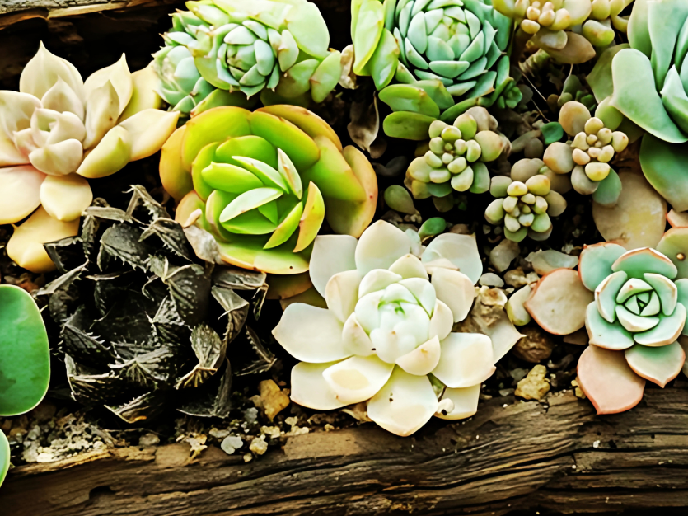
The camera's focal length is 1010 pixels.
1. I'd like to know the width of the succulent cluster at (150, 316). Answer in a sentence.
The breadth of the succulent cluster at (150, 316) is about 7.5 centimetres.
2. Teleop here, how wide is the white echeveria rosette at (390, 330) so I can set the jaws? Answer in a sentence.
The breadth of the white echeveria rosette at (390, 330) is about 7.8 centimetres.
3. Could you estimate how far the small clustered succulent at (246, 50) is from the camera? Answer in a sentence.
The range from the camera to the small clustered succulent at (246, 50) is 33.7 centimetres.
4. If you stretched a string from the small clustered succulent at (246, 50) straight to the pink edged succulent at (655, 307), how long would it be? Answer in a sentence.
The small clustered succulent at (246, 50) and the pink edged succulent at (655, 307) sit about 16.2 centimetres from each other.
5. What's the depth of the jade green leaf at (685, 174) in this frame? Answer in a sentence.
Relative to the camera, the jade green leaf at (685, 174) sits at a depth of 35.8 centimetres.
